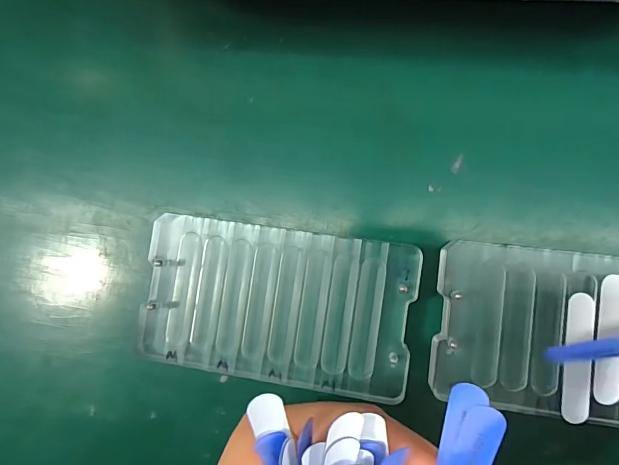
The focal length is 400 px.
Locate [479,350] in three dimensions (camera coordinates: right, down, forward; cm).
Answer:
(7.1, 5.0, 16.8)

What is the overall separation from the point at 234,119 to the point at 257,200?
4.2 cm

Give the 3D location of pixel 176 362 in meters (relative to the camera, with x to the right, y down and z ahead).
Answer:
(-0.061, 0.059, 0.187)

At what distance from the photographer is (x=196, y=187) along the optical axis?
0.666 feet

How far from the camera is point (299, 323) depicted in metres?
0.180

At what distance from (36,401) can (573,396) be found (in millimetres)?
249

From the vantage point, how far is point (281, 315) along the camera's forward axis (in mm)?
182

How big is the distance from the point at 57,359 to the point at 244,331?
0.334ft

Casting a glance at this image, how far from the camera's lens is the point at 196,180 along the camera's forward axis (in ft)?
0.667

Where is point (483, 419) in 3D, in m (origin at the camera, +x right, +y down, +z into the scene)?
(0.047, 0.050, 0.107)

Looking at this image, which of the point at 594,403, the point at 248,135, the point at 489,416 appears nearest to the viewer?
the point at 489,416

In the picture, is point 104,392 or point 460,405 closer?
point 460,405

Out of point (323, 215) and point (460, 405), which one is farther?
point (323, 215)

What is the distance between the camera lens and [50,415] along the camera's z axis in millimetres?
205

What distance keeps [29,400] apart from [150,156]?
5.38 inches

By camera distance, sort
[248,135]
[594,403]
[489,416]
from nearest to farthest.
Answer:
[489,416]
[594,403]
[248,135]

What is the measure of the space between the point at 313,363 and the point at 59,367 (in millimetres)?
131

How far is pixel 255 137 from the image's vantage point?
201 millimetres

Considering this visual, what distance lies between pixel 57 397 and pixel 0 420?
0.030 m

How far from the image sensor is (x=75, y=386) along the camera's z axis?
20.5 centimetres

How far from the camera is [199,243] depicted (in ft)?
0.614

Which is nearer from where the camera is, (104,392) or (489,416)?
(489,416)

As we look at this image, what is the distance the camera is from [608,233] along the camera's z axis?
0.566 ft
